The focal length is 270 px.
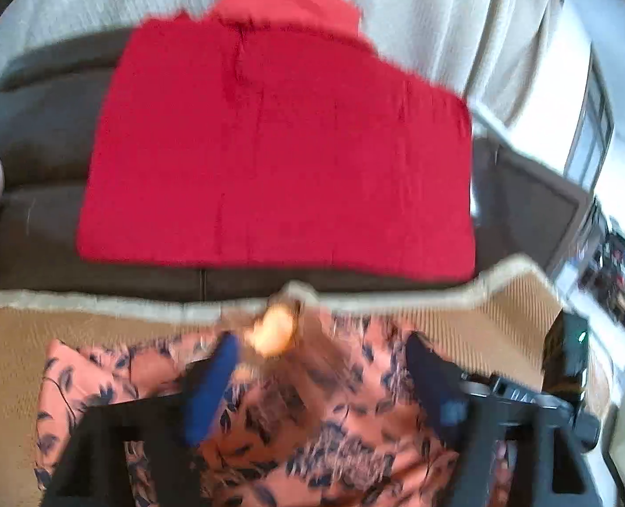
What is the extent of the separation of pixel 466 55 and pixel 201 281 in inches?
45.48

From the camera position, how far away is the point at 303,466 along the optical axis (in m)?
0.213

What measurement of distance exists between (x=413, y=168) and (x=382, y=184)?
0.342ft

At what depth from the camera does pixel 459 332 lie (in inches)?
20.11

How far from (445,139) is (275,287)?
561mm

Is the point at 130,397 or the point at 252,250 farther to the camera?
the point at 252,250

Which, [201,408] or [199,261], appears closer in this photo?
[201,408]

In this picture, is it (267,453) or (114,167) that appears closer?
(267,453)

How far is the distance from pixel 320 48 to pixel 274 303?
1.743ft

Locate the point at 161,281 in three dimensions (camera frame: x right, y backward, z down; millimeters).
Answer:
(-249, -399, 45)

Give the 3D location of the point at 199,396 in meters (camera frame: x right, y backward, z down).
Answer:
(-0.037, -0.075, 0.046)

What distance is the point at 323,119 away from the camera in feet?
1.584

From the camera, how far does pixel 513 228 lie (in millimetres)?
776

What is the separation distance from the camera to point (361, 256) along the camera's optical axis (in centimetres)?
52.1

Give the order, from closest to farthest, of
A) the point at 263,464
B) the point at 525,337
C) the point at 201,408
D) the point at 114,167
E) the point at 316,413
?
the point at 201,408
the point at 263,464
the point at 316,413
the point at 114,167
the point at 525,337

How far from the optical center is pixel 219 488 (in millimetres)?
171

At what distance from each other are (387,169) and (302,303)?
334mm

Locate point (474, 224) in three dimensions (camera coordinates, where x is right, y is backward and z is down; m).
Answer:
(0.488, -0.720, -0.093)

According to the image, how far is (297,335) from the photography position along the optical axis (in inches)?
14.00

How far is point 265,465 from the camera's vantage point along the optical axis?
206mm

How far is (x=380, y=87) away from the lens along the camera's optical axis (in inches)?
20.81

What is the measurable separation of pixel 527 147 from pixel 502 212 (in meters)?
0.576

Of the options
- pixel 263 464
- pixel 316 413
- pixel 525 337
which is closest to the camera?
pixel 263 464
